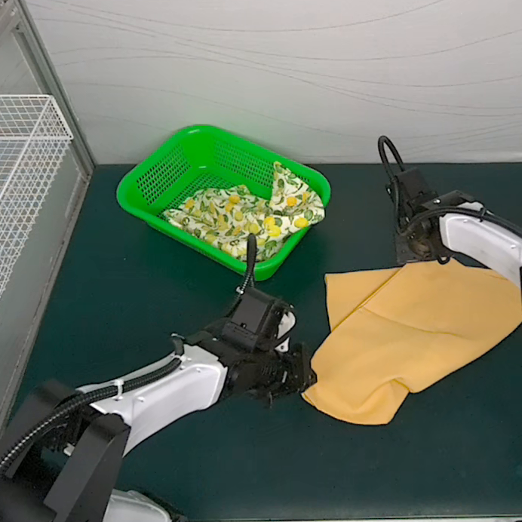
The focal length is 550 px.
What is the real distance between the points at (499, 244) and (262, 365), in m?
0.352
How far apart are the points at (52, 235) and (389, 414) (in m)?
0.783
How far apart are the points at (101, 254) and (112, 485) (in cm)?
69.9
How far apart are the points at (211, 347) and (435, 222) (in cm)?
34.8
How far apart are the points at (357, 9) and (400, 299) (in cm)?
52.7
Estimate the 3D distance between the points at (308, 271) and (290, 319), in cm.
31.4
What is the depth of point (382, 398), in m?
0.879
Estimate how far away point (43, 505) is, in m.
0.427
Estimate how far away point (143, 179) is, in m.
1.109
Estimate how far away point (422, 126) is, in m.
1.211
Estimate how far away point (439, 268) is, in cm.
101.9
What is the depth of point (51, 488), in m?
0.430
